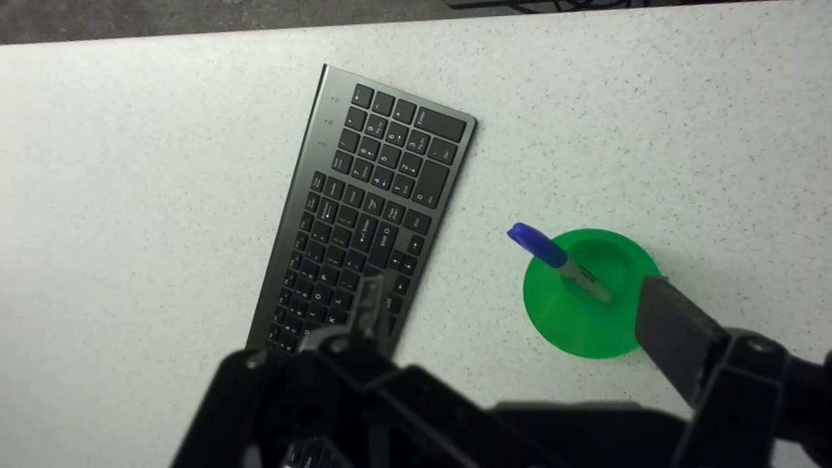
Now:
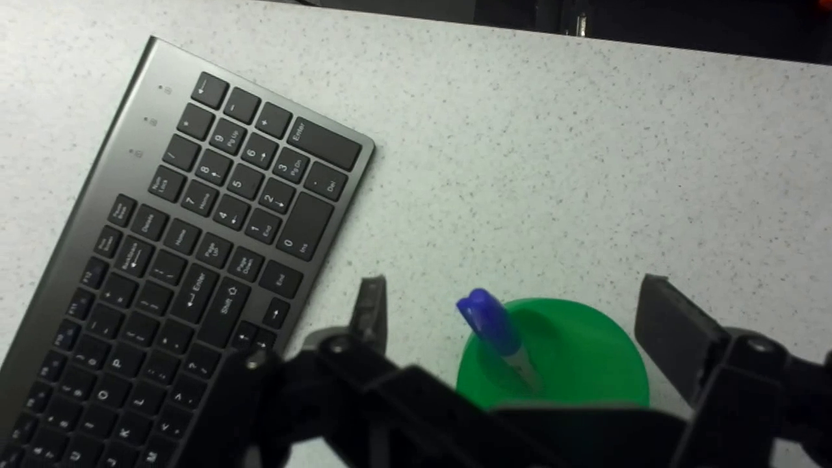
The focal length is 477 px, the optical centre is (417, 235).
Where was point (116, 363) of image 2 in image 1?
[323, 277]
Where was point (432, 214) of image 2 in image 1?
[522, 169]
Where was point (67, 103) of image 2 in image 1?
[281, 113]
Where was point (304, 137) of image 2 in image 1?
[425, 121]
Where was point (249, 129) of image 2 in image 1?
[389, 119]
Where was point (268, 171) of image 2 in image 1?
[403, 148]
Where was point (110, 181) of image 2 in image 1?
[309, 163]
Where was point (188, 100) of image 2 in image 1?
[350, 104]
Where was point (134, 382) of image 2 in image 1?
[334, 289]
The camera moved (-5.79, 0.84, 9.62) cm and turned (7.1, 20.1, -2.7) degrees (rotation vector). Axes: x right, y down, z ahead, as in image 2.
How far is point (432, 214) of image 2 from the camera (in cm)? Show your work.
In image 1: (522, 169)
Lens distortion: small
With the camera's turn undone = (522, 169) rotated by (-7.1, -20.1, 2.7) degrees = (354, 231)
Shift in x = 354 - 432 = -78 px
Pixels from centre = 354 - 417 = -63 px
Depth = (focal length · move right - pixels from centre · move ahead) / shift = (477 · (-5.79) - (-63) · 9.62) / (-78) = (-2761.83 - (-606.06)) / (-78) = -2155.77 / (-78) = 27.6 cm
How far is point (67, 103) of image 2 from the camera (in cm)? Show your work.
In image 1: (281, 113)
Lens distortion: small
With the camera's turn undone = (281, 113) rotated by (-7.1, -20.1, 2.7) degrees = (83, 147)
Shift in y = 147 - 103 = 44 px
Pixels from centre = 147 - 235 = -88 px
Depth = (focal length · move down - pixels from centre · move ahead) / shift = (477 · 0.84 - (-88) · 9.62) / 44 = (400.68 - (-846.56)) / 44 = 1247.24 / 44 = 28.3 cm
